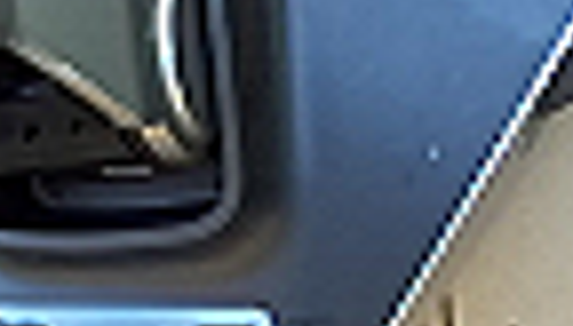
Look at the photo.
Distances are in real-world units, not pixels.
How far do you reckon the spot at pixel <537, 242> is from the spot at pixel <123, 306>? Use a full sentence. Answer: The distance separating the spot at pixel <537, 242> and the spot at pixel <123, 306> is roughly 41 cm.
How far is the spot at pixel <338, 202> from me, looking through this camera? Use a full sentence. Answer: The range from the camera to the spot at pixel <338, 202> is 46 cm.
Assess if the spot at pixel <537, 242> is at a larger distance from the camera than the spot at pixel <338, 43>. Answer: yes
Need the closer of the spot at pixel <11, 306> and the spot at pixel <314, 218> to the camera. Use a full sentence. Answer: Comparing the spot at pixel <11, 306> and the spot at pixel <314, 218>, the smaller distance from the camera belongs to the spot at pixel <314, 218>.
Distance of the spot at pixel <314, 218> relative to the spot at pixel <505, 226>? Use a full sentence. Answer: The spot at pixel <505, 226> and the spot at pixel <314, 218> sit about 33 cm from each other.
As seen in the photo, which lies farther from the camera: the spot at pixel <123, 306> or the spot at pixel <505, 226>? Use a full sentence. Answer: From the camera's viewpoint, the farther of the spot at pixel <123, 306> and the spot at pixel <505, 226> is the spot at pixel <505, 226>.
